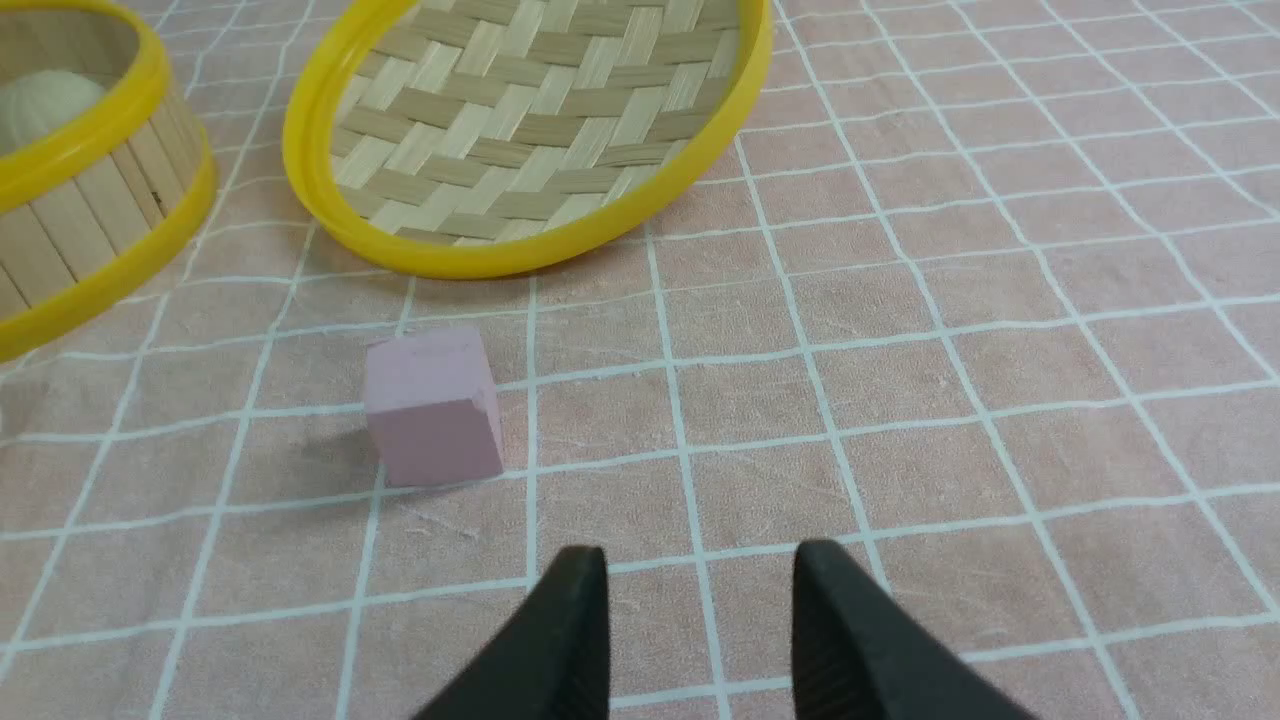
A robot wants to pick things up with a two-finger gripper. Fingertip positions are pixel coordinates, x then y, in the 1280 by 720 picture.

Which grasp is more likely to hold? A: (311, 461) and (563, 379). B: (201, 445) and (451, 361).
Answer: A

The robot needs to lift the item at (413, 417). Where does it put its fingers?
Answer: [[351, 442], [533, 413]]

